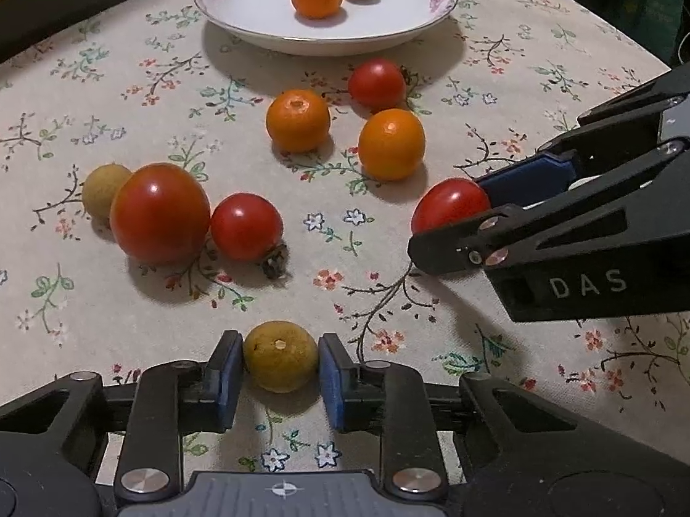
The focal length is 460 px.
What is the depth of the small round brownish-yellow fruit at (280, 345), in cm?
15.8
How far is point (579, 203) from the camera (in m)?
0.105
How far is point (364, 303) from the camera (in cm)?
18.2
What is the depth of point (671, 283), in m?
0.069
